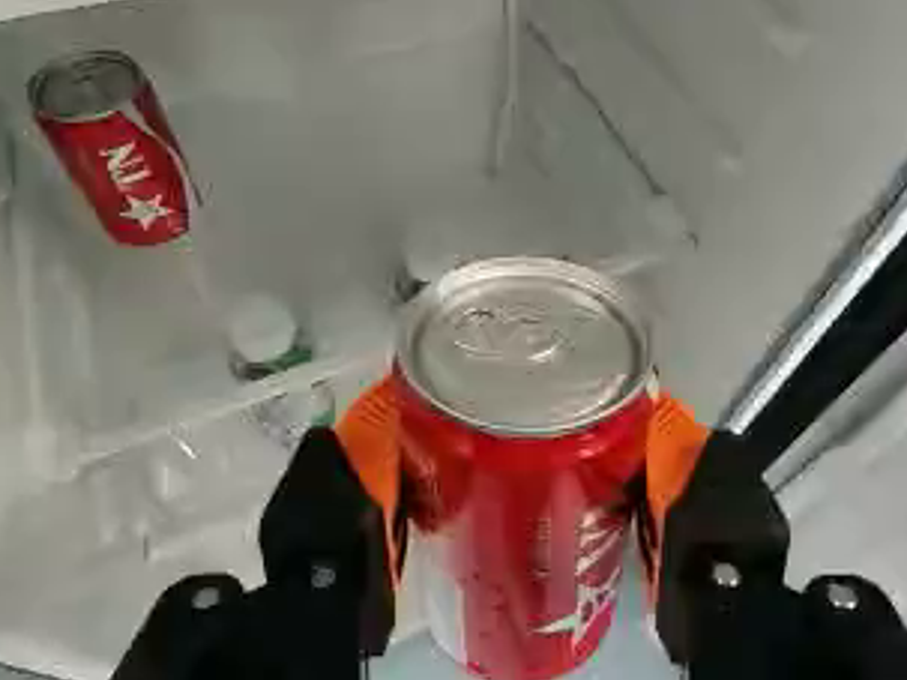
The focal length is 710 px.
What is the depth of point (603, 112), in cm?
51.8
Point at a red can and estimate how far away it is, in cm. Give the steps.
Location: (525, 396)
Edges: (405, 471), (636, 471)
Size in pixels = 636 - 405 = 231 px
True size ≈ 4.7 cm
Depth = focal length * true size / size in pixels = 710 * 4.7 / 231 = 14.4 cm
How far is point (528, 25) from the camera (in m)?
0.58
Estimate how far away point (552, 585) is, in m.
0.16
